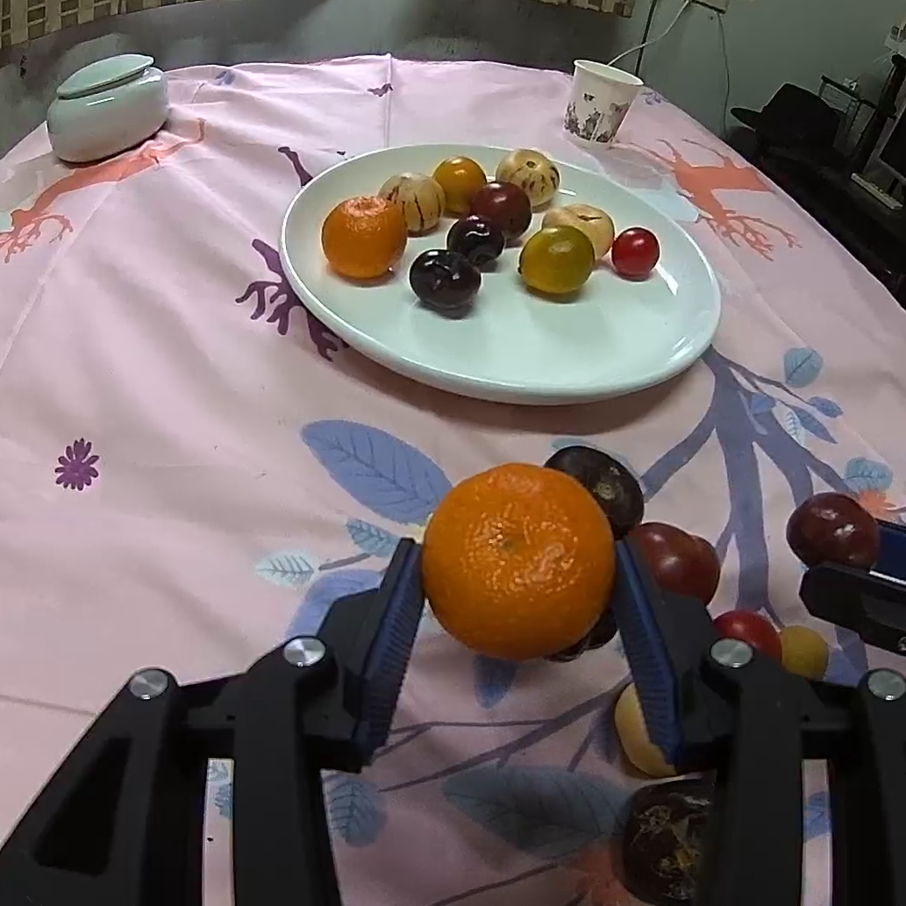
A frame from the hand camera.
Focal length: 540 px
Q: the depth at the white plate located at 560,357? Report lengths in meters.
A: Maybe 0.273 m.
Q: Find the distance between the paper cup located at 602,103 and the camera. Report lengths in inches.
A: The paper cup located at 602,103 sits about 18.2 in away.
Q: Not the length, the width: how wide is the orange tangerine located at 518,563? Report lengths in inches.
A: Roughly 1.7 in.
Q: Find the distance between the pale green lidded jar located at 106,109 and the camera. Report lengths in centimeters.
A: 33.2 cm, roughly.
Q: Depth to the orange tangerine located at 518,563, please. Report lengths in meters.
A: Roughly 0.106 m from the viewpoint.
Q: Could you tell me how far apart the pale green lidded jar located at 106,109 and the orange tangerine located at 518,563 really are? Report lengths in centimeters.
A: I get 54.3 cm.
